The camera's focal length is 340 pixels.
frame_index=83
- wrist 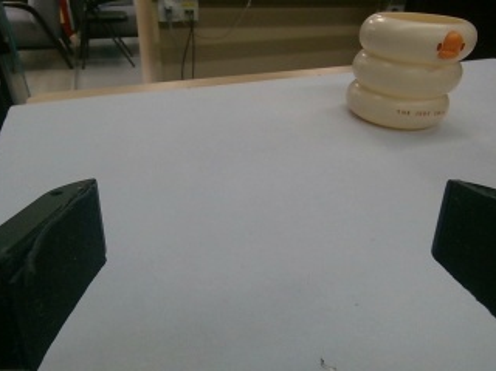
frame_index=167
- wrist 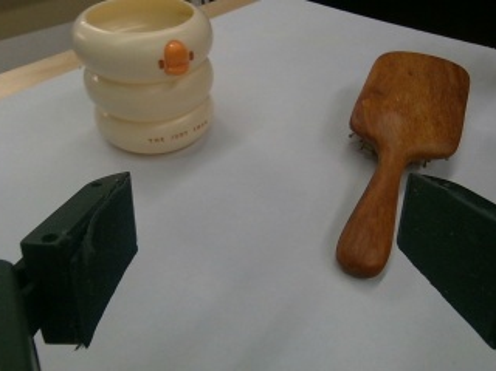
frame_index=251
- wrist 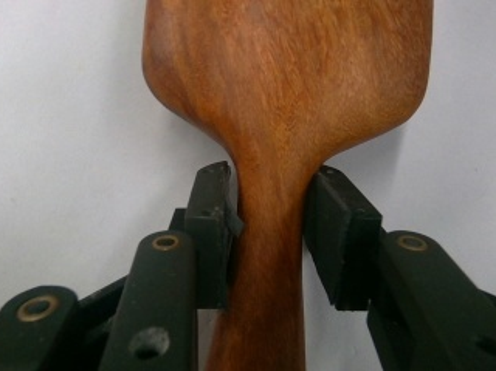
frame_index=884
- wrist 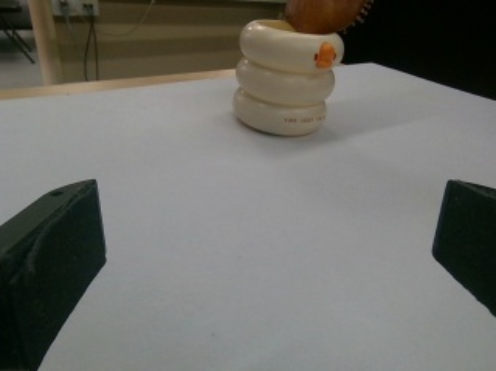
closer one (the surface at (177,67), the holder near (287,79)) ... the holder near (287,79)
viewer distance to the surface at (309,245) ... 21.9 cm
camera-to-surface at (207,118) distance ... 37.1 cm
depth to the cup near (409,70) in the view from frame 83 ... 31.7 cm
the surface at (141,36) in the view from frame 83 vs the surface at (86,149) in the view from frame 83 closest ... the surface at (86,149) in the view from frame 83
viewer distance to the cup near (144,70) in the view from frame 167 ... 22.2 cm
